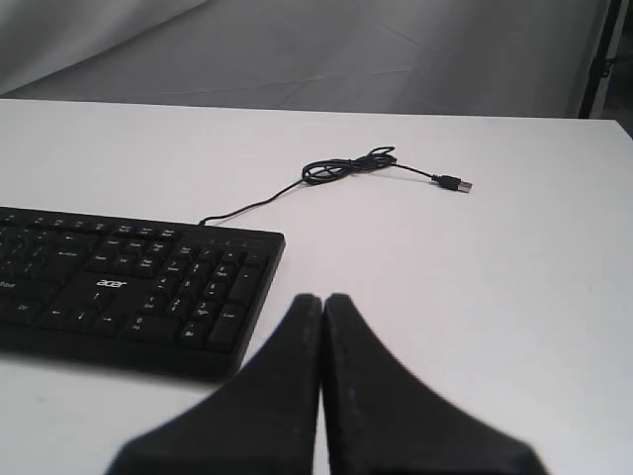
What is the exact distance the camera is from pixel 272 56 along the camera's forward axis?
115.0 centimetres

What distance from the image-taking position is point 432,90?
1.16 meters

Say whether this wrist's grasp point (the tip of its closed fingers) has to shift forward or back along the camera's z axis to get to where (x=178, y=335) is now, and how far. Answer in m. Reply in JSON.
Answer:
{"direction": "forward", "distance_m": 0.202}

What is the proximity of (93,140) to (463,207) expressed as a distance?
45.2 cm

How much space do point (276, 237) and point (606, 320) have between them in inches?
10.08

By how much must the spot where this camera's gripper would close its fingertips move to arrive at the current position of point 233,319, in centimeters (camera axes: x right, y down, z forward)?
(-5.7, 3.5, 21.2)

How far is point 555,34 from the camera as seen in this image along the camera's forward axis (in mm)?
1067

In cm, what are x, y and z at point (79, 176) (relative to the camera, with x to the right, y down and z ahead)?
(-25.8, -4.5, 53.7)

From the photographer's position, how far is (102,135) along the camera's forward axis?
628mm

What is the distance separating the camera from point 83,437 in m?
0.29

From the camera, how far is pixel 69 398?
1.008ft

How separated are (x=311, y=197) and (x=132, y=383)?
254 millimetres

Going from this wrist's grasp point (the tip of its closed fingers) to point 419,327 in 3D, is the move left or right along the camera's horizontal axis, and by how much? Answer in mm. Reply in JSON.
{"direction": "right", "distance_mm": 74}

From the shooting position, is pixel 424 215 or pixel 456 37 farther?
pixel 456 37

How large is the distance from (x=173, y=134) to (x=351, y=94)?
0.65 m

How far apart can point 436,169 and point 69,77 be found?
3.363ft

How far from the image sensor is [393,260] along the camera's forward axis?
418 mm

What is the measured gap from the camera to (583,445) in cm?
27.9

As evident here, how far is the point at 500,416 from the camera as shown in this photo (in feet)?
0.97

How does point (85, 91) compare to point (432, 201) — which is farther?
point (85, 91)

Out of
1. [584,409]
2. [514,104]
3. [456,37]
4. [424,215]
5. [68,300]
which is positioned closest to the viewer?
[584,409]

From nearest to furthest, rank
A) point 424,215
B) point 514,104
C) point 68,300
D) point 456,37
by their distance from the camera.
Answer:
1. point 68,300
2. point 424,215
3. point 456,37
4. point 514,104

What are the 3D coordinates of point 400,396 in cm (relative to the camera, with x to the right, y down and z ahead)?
(1.2, 2.5, 7.0)

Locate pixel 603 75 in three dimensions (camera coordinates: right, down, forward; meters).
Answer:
(0.646, -0.319, 1.103)

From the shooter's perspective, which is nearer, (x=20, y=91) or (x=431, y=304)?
(x=431, y=304)

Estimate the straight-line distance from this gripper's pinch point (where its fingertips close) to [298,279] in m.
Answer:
0.28

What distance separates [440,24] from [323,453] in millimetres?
1020
